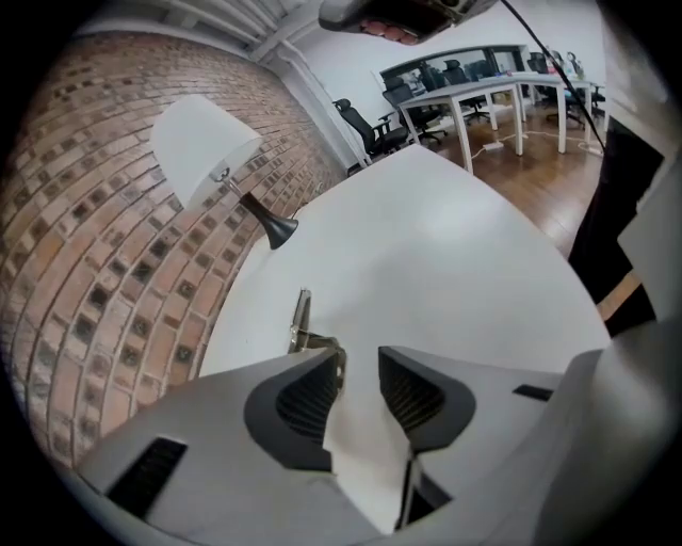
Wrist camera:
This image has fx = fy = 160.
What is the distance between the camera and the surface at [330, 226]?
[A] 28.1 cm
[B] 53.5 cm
[A]

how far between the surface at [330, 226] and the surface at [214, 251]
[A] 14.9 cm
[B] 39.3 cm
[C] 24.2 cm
[B]

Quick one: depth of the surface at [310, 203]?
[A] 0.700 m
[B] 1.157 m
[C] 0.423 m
[C]

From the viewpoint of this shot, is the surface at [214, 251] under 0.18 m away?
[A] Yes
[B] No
[B]

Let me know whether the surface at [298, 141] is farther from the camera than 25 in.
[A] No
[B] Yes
[B]

